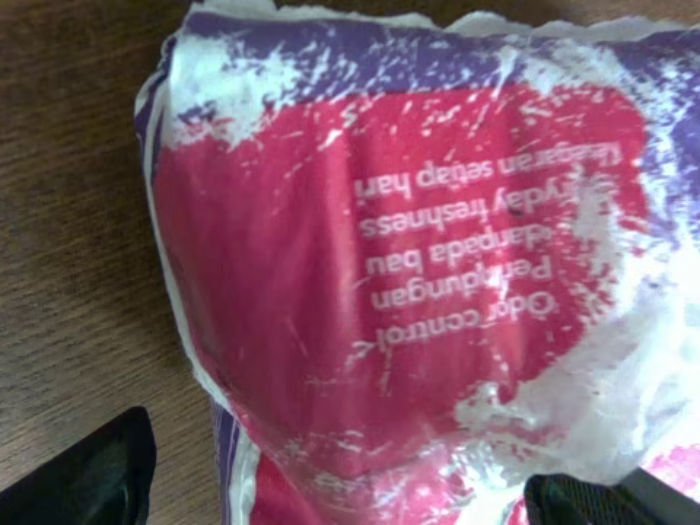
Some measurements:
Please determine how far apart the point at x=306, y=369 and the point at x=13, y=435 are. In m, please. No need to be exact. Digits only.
0.07
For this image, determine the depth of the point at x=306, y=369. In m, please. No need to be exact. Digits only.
0.07
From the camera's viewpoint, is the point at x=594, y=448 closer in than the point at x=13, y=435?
yes
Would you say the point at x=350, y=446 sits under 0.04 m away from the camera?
no
